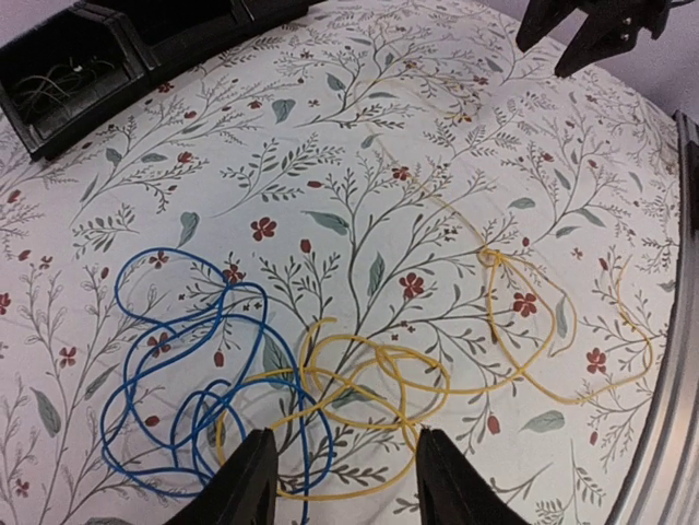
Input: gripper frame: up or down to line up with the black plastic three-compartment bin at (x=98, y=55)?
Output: Up
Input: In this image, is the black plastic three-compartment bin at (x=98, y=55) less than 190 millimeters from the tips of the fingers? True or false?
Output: False
